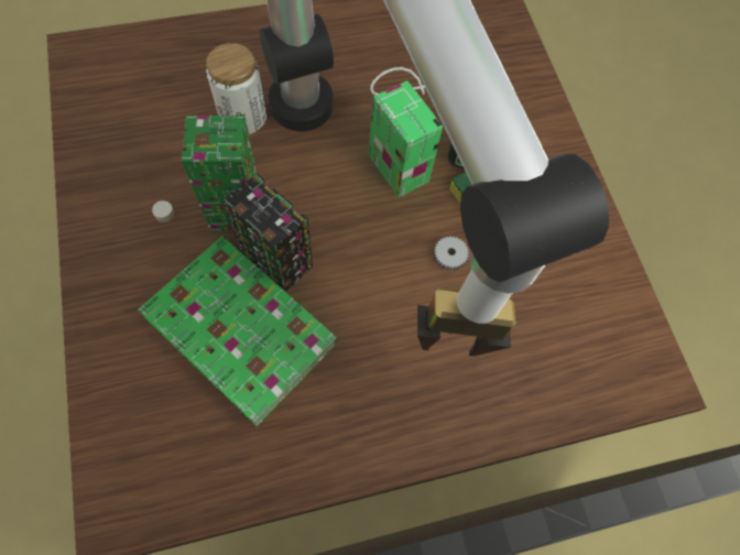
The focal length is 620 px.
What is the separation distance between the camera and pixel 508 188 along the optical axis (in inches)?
18.88

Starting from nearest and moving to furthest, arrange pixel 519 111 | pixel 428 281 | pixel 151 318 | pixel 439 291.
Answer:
pixel 519 111 → pixel 439 291 → pixel 151 318 → pixel 428 281

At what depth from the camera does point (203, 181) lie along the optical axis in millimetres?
842

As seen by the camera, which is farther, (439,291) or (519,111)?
(439,291)

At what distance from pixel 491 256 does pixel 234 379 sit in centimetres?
48.0

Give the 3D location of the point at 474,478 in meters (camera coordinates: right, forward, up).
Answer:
(0.281, 1.663, -0.542)

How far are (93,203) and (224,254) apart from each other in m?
0.244

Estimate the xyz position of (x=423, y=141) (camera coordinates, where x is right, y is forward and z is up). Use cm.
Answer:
(7.8, 89.9, 19.8)

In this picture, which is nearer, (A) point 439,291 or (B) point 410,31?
(B) point 410,31

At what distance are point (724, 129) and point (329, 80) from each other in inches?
67.02

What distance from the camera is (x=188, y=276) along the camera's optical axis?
913 mm

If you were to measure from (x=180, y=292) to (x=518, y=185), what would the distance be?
58.3 centimetres

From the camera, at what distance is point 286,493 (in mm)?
829

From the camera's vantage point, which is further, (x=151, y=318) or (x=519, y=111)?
(x=151, y=318)

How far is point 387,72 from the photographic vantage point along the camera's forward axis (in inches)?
43.88

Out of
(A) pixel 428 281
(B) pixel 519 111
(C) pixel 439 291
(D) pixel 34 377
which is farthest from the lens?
(D) pixel 34 377

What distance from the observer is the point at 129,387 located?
87.6cm

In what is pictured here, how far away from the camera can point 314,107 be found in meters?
1.038

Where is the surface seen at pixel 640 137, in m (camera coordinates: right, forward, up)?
(0.940, 2.135, 0.488)

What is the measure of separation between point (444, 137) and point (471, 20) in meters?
0.571

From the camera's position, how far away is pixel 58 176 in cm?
100.4

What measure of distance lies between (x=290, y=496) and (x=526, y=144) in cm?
57.1

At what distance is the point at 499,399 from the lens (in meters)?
0.891
